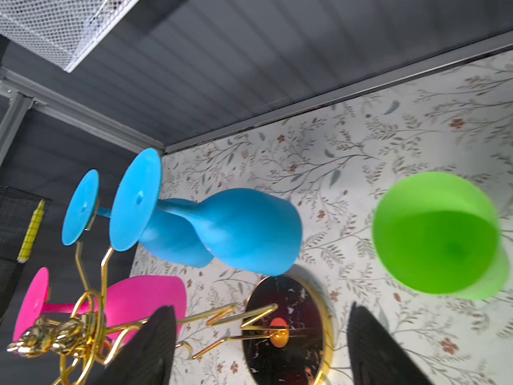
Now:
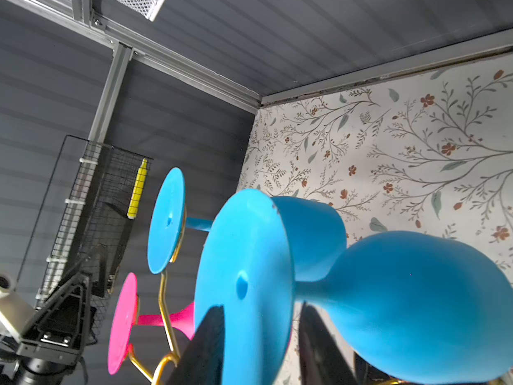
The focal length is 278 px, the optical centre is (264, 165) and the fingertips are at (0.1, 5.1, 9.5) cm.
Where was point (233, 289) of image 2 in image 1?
[137, 205]
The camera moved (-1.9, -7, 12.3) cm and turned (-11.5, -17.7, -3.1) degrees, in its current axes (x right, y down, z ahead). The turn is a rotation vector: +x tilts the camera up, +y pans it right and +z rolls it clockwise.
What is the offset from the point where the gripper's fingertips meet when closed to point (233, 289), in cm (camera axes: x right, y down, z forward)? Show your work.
In image 1: (137, 205)
Lens distortion: small
With the camera's turn undone = (137, 205) rotated by (11.5, 17.7, 3.1) degrees = (231, 143)
Disparity in y = 143 − 289 = -146 px
Pixels from centre = 143 − 165 = -22 px
Depth = (focal length × move down − pixels from centre × move ahead) ÷ disparity = (278 × (-7) − (-22) × 12.3) ÷ (-146) = (-1946 − (-270.6)) ÷ (-146) = -1675.4 ÷ (-146) = 11.5 cm
Right of the camera ≈ -1.3 cm
Down from the camera ≈ 4.8 cm
Offset = (right, down, depth) − fingertips = (-1.3, 4.8, 11.5) − (0.1, 5.1, 9.5) = (-1.4, -0.3, 2.0) cm
Would the fingertips close on that exact spot? no
